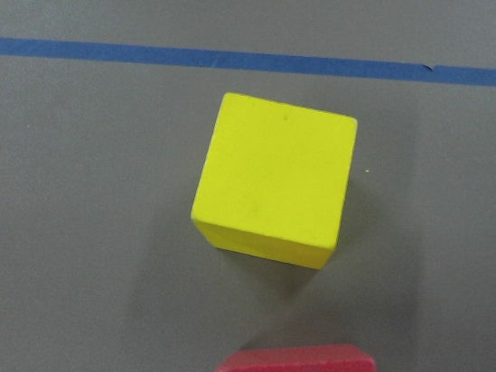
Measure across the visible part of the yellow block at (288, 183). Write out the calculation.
Physical span ≈ 5.0 cm
Endpoints: (204, 166), (344, 195)
Span in pixels = √((344 − 204)² + (195 − 166)²) = 143 px
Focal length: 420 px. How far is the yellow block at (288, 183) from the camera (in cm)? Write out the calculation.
Distance from the camera = focal length × physical span ÷ span in pixels = 420 × 5.0 ÷ 143 = 14.7 cm
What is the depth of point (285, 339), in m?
0.185
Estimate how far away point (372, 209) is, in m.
0.200
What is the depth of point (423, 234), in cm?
19.7
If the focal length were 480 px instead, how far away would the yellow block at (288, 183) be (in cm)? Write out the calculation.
Distance from the camera = focal length × physical span ÷ span in pixels = 480 × 5.0 ÷ 143 = 16.8 cm
